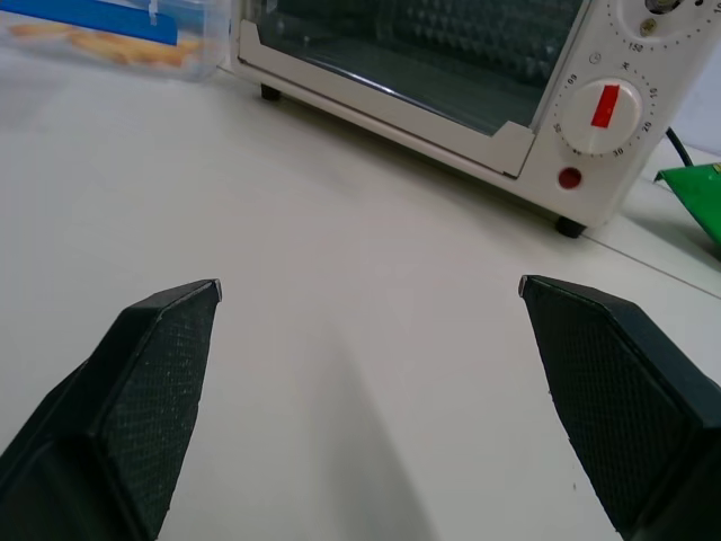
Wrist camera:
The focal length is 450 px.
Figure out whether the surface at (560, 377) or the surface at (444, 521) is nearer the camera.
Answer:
When the surface at (444, 521) and the surface at (560, 377) are compared by distance to the camera, the closer is the surface at (560, 377).
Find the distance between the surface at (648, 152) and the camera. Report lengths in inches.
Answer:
The z-distance from the camera to the surface at (648, 152) is 9.7 inches.
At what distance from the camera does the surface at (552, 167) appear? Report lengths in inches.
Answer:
Along the camera's viewing axis, the surface at (552, 167) is 10.5 inches out.
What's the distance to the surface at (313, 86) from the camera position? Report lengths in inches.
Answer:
The distance from the camera to the surface at (313, 86) comes out to 13.2 inches.
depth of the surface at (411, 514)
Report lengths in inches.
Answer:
Measured from the camera, the surface at (411, 514) is 4.9 inches away.
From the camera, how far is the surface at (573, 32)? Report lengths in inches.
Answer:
Seen from the camera, the surface at (573, 32) lies at a depth of 9.5 inches.
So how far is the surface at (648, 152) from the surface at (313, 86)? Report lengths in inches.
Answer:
distance from the surface at (648, 152) to the surface at (313, 86) is roughly 8.9 inches
